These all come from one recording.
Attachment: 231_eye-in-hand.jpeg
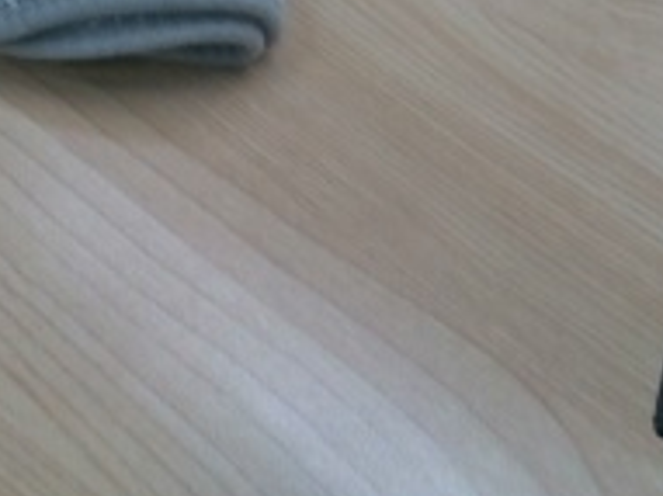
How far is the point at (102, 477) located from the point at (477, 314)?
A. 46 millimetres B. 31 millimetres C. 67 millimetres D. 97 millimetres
D
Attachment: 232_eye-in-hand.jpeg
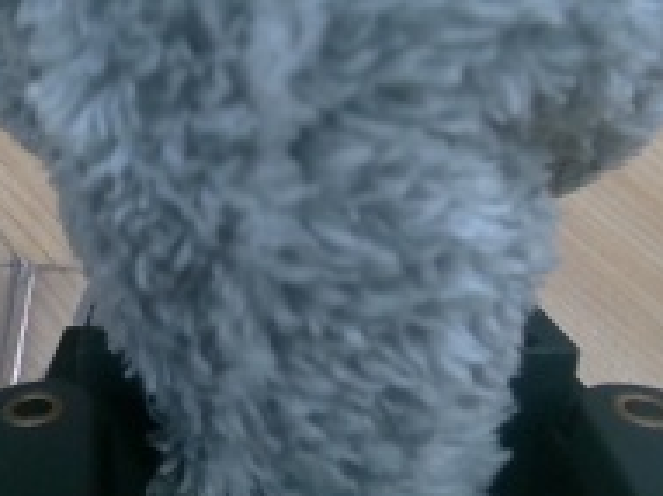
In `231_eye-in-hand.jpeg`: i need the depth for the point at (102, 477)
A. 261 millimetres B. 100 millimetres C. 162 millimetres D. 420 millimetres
C
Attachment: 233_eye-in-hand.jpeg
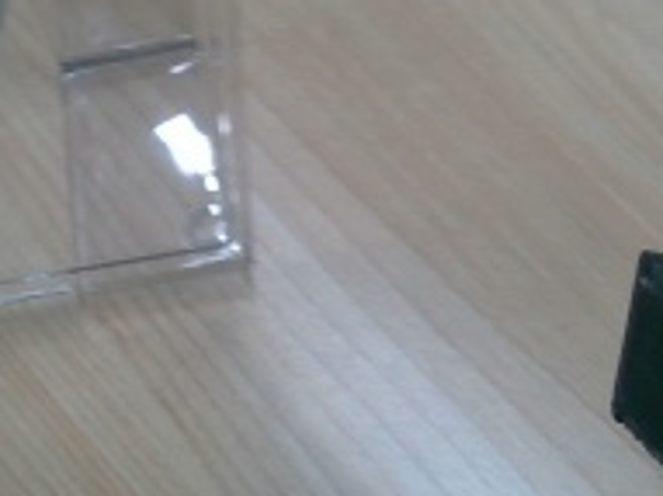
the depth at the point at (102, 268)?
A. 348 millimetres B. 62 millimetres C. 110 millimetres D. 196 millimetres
D
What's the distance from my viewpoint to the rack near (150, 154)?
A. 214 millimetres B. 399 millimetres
A
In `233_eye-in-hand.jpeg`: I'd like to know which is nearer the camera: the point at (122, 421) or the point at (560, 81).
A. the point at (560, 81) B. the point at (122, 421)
B
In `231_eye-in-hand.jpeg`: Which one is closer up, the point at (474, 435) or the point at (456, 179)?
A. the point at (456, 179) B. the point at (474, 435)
B
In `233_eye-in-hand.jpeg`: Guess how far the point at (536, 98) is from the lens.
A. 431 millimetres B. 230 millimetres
B
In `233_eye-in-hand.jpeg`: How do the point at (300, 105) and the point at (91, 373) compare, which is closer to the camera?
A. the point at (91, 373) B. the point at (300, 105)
A
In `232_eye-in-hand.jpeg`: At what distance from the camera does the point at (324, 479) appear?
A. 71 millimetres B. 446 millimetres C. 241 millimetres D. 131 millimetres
A
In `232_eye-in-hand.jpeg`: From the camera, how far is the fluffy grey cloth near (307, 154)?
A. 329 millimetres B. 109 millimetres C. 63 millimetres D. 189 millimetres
C
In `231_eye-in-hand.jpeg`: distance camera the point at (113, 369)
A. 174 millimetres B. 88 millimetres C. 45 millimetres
A
